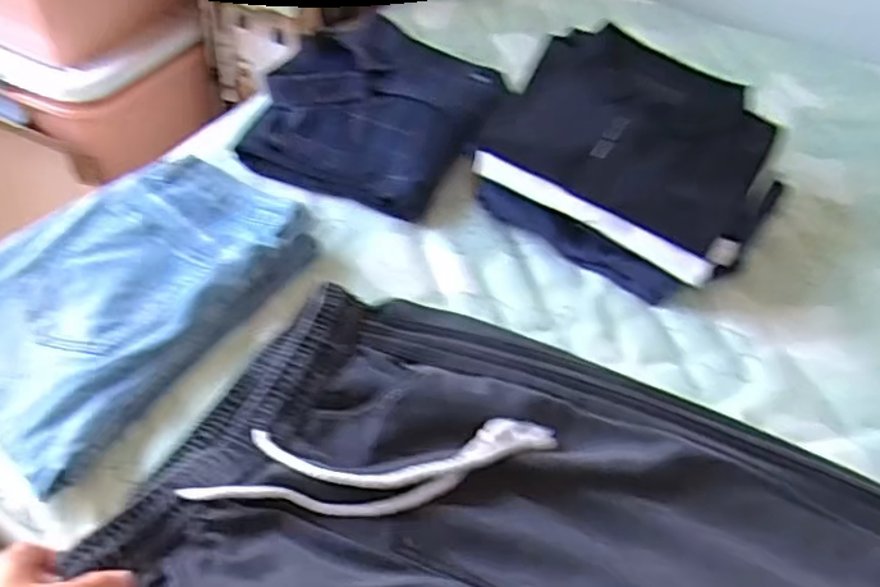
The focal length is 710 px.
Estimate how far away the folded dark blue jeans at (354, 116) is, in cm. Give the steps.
Opposite edges: (268, 73), (454, 162)
Actual size ≈ 26.2 cm
Size in the image = √((454 - 268)² + (162 - 73)²) = 206 px
Depth = focal length × actual size / size in the image = 710 × 26.2 / 206 = 90.3 cm
